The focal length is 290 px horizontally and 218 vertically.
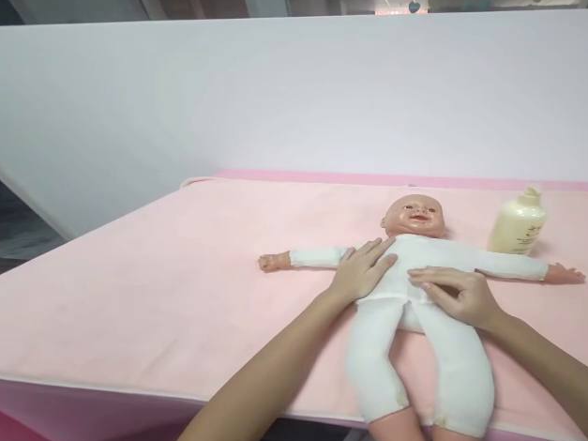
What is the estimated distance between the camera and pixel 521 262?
375mm

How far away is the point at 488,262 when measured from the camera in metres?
0.391

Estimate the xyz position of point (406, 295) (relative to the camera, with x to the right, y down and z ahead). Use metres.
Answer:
(0.138, 0.125, 0.340)

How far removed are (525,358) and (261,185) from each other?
794 mm

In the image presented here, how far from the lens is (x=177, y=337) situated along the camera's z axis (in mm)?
430

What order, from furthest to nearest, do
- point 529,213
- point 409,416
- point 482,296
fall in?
1. point 529,213
2. point 482,296
3. point 409,416

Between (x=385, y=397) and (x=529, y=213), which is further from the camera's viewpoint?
(x=529, y=213)

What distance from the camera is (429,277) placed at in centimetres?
32.3

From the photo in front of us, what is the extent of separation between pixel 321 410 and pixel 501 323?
0.736ft

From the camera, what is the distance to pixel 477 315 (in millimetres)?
269

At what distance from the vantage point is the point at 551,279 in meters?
0.361

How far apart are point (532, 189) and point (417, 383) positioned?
1.213 ft

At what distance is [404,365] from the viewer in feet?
1.008

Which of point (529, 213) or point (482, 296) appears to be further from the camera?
point (529, 213)

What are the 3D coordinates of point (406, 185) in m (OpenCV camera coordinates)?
(0.313, -0.135, 0.786)

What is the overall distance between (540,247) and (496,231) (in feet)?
0.382

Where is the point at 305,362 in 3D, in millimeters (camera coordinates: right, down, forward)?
(12, 205, 323)

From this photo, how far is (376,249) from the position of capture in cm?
45.2

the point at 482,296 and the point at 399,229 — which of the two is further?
the point at 399,229

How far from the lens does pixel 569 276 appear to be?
1.171ft

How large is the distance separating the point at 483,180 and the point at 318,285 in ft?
2.209

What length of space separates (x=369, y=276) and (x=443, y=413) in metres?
0.214

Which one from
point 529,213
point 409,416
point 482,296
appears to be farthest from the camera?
point 529,213
